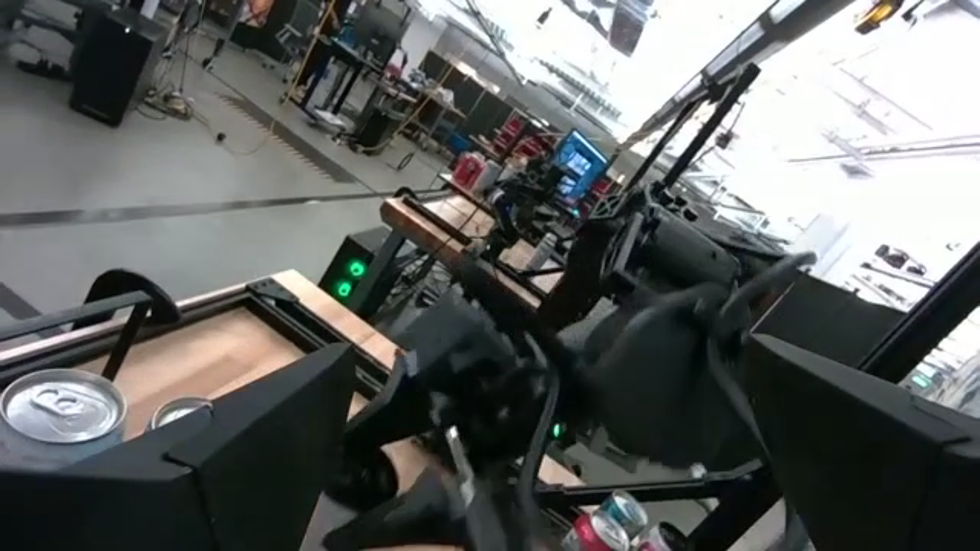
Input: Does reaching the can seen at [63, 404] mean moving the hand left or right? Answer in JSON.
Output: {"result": "left"}
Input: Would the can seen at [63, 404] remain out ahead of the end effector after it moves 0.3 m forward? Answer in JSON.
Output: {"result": false}
